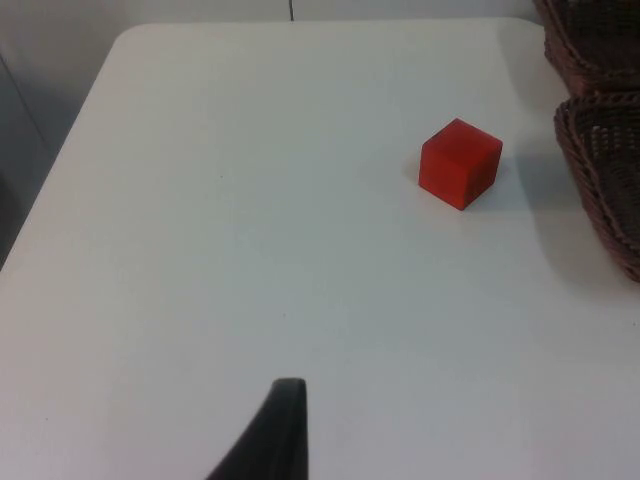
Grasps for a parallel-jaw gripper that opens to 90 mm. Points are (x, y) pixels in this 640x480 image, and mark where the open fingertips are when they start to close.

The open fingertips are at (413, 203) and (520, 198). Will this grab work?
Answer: No

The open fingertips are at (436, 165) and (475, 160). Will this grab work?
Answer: No

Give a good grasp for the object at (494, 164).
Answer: [[406, 166], [505, 159]]

